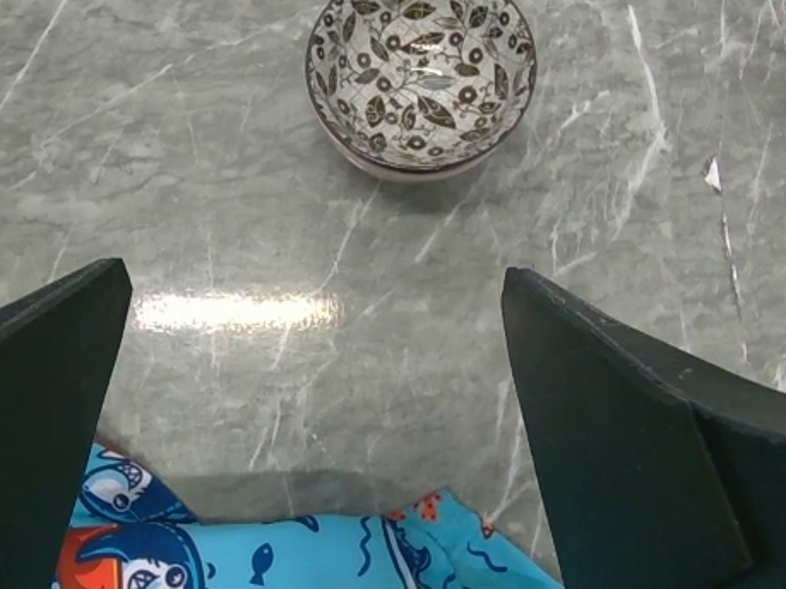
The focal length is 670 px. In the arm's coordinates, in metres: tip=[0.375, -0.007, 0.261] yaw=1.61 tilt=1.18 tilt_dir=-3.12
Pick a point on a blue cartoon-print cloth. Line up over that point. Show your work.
Blue cartoon-print cloth: pixel (310, 557)
Where the gripper would land: (313, 354)
Error right in the picture ≈ 0.001 m
Error up in the picture ≈ -0.095 m
Picture right, in the arm's axes = (cos(yaw), sin(yaw)) = (cos(1.61), sin(1.61)) = (-0.039, 0.999)
Picture up, in the arm's axes = (-sin(yaw), cos(yaw)) = (-0.999, -0.039)
Move = error right · picture right + error up · picture up = 0.001 · (-0.039, 0.999) + (-0.095) · (-0.999, -0.039) = (0.095, 0.005) m
Target = tip + move = (0.375, -0.007) + (0.095, 0.005) = (0.470, -0.002) m
Length of the move = √(0.095² + 0.005²) = 0.095 m
Lined up before moving (within 0.02 m)? 0.095 ≥ 0.02, so no
